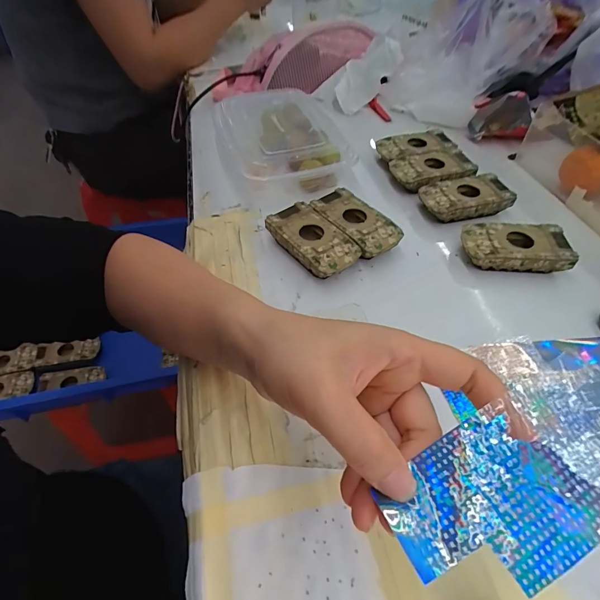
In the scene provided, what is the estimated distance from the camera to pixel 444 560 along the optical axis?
13.8 cm

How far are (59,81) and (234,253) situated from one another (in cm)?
70.0

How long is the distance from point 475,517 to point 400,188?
365 mm

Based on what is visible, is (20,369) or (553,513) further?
(20,369)

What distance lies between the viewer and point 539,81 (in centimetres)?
55.2

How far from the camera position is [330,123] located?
529mm

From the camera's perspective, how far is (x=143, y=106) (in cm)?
75.7

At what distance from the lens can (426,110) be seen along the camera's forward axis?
21.07 inches

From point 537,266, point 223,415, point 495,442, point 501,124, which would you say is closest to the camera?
point 495,442

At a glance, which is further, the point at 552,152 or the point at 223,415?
the point at 552,152

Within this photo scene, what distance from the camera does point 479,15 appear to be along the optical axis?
17.60 inches

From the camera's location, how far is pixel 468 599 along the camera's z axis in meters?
0.193

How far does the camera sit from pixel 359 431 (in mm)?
146

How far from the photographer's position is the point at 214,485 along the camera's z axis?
227mm

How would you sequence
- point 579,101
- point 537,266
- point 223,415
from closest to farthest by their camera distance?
1. point 223,415
2. point 537,266
3. point 579,101

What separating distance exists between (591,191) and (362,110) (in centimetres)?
33.1

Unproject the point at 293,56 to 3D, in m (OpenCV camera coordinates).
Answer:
(-0.010, -0.378, 0.553)

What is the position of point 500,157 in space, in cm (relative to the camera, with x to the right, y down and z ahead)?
(26.8, -19.0, 47.6)

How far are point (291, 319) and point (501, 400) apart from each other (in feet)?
0.354

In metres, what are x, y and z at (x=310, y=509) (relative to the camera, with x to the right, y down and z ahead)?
(0.007, 0.129, 0.221)

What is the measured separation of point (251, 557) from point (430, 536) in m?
0.114

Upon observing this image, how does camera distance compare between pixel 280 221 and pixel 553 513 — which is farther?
pixel 280 221

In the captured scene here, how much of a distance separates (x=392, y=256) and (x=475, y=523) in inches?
10.10
